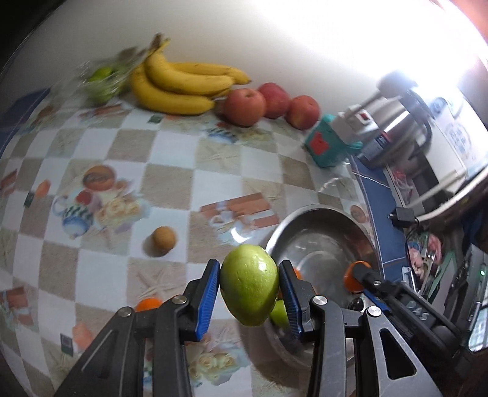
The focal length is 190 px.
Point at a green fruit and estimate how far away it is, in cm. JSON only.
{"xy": [249, 282], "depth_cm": 10.3}
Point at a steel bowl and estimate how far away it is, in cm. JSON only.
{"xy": [321, 240], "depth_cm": 27.1}
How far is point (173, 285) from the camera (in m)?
0.179
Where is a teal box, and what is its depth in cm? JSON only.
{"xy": [326, 148], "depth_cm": 31.4}
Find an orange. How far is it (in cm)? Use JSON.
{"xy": [148, 304], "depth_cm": 13.6}
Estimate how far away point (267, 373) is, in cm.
16.6
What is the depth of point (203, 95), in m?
0.269
